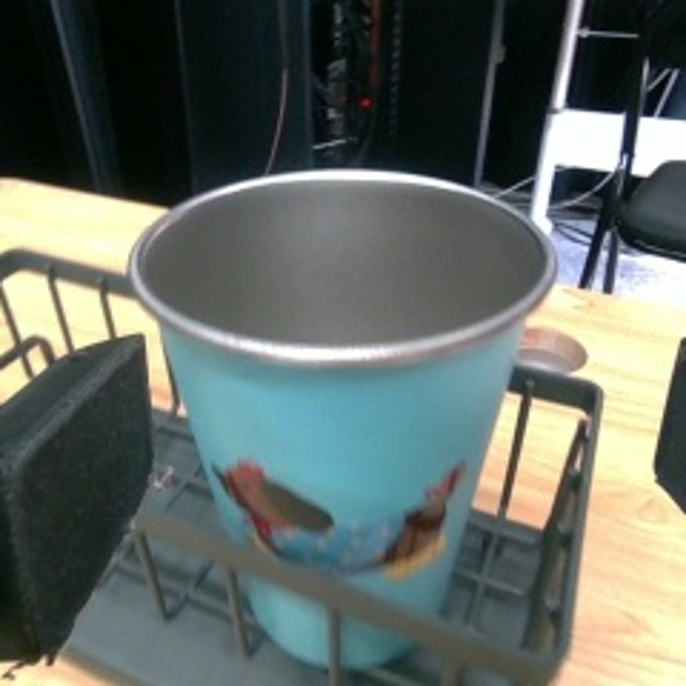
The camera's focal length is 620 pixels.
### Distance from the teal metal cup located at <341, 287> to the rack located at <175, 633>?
5.0 inches

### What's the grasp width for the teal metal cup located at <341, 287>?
2.8 inches

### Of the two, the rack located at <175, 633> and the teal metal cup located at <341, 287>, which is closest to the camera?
the teal metal cup

